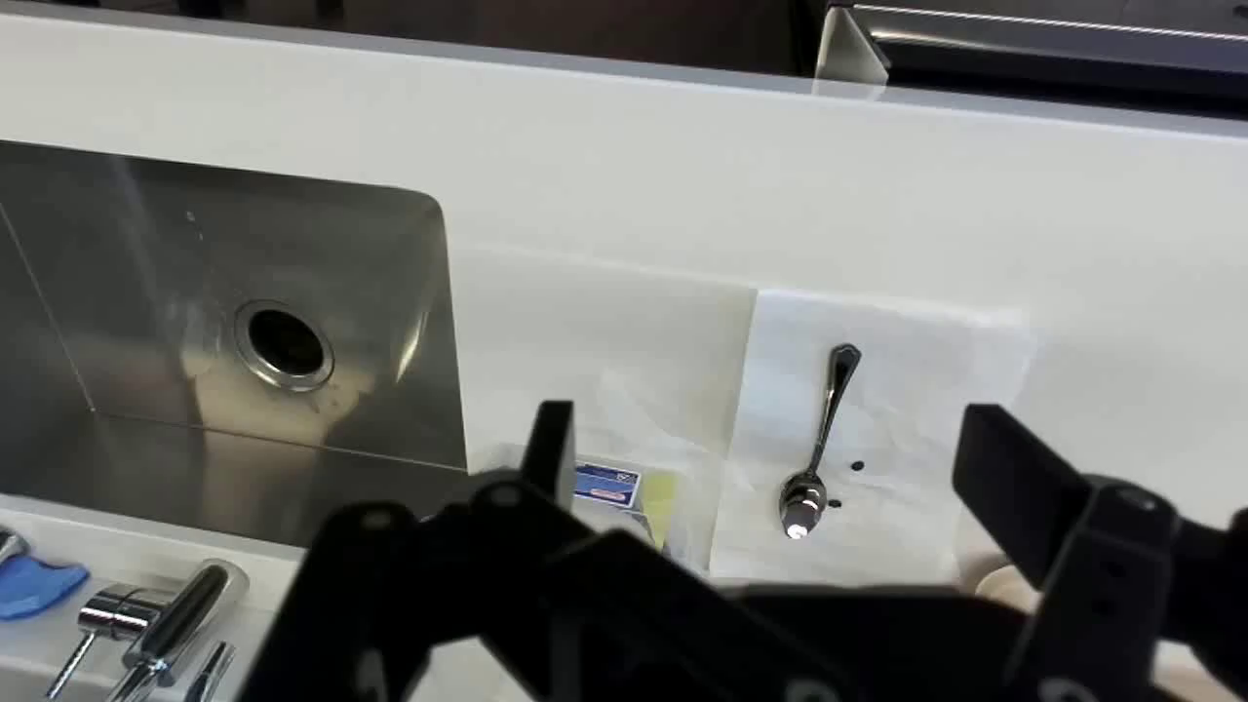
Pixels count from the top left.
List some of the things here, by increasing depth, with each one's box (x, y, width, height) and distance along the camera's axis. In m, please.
1. white paper towel: [711, 291, 324, 295]; 0.522 m
2. metal spoon: [779, 343, 83, 196]; 0.542 m
3. chrome faucet: [46, 559, 204, 143]; 0.610 m
4. stainless steel sink: [0, 142, 465, 402]; 0.614 m
5. blue sponge: [0, 556, 89, 64]; 0.685 m

